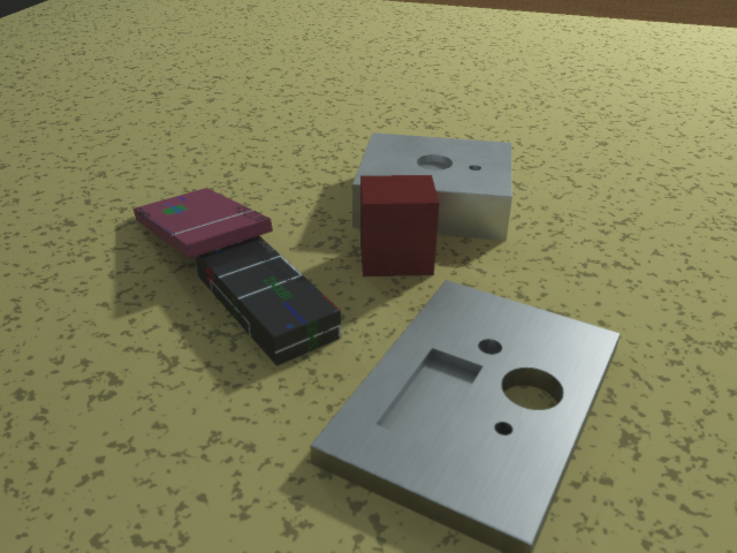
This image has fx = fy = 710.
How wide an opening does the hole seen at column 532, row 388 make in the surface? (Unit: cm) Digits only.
3.0
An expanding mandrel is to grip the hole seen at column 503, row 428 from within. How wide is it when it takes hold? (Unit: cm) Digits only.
0.9
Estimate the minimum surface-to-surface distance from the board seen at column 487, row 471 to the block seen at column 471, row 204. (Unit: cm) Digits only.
7.1
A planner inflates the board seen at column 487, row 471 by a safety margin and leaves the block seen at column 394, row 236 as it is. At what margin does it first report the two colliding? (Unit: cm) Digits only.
2.3
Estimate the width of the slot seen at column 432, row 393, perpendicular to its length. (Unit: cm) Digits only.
2.9
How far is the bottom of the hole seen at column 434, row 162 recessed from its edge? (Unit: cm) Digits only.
0.6
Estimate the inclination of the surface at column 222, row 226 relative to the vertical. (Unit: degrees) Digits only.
78
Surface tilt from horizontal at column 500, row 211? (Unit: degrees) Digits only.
90
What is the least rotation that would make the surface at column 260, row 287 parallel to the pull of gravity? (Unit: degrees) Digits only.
90
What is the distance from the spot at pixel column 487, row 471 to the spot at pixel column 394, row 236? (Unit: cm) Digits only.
17.0
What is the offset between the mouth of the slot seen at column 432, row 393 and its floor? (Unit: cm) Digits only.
0.6
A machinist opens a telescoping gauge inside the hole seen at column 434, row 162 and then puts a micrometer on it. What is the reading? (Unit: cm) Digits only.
2.6
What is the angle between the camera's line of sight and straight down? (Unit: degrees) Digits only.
55
